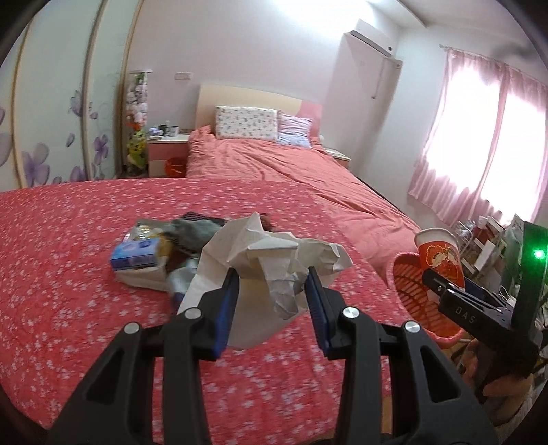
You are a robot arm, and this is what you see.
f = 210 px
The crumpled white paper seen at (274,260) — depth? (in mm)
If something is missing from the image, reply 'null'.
about 99 mm
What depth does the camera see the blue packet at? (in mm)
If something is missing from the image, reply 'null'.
about 217 mm
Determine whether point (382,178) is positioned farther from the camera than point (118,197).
yes
